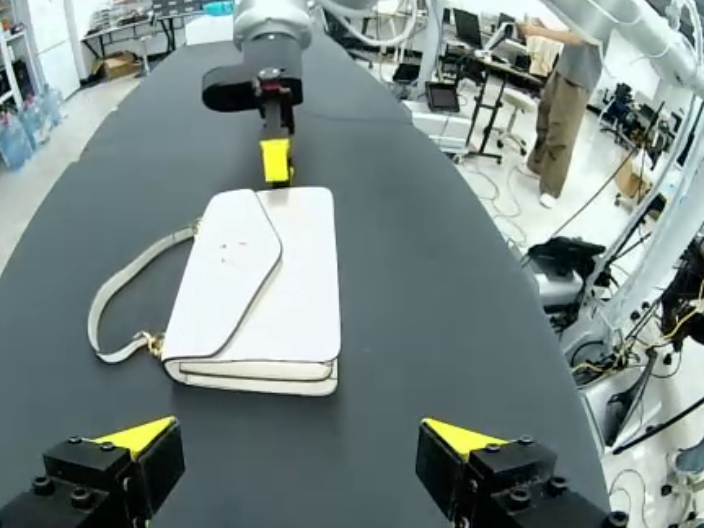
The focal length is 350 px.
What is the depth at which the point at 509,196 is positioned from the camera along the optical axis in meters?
1.95

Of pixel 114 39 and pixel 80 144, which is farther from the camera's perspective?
pixel 114 39

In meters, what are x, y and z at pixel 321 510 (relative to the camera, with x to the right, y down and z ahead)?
(-0.016, 0.178, 0.204)

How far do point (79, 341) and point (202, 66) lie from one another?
108.7cm

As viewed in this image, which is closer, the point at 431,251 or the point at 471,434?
the point at 471,434

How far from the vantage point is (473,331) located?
13.31 inches

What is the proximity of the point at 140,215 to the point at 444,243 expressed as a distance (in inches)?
15.65

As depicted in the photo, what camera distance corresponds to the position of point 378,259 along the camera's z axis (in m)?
0.39

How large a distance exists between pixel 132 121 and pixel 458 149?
189.6 cm

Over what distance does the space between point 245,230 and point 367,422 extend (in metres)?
0.20

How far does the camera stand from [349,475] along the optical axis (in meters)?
0.23

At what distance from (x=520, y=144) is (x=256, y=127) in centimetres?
259.8

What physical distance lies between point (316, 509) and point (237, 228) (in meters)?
0.26

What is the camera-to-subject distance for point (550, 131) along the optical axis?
1844mm

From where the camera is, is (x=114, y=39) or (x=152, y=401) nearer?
(x=152, y=401)

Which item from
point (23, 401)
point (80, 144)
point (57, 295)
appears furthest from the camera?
point (80, 144)

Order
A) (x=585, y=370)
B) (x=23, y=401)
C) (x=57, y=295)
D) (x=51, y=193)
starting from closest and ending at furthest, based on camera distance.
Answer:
(x=23, y=401)
(x=57, y=295)
(x=51, y=193)
(x=585, y=370)

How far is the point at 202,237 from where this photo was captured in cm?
30.9

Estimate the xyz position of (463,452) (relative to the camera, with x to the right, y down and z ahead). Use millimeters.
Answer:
(32, 48, 79)

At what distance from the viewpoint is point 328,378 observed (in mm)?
248

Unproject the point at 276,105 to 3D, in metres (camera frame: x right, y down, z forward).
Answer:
(-0.077, -0.179, 0.349)

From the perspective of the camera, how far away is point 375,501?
0.21m

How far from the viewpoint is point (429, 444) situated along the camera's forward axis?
0.314ft
